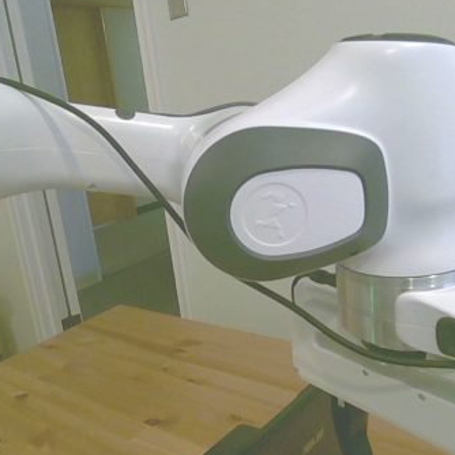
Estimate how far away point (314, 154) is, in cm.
26.6
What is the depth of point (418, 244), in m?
0.298
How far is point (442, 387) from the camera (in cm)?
32.8
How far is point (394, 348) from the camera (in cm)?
33.4
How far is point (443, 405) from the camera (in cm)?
32.8
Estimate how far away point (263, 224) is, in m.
0.276
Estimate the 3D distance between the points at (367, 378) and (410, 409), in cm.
3.5
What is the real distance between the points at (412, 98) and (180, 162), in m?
0.164
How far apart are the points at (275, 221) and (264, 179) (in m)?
0.023
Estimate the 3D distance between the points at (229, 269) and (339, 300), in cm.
9.3
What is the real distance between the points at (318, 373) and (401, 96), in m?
0.228
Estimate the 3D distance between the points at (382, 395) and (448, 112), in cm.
19.5
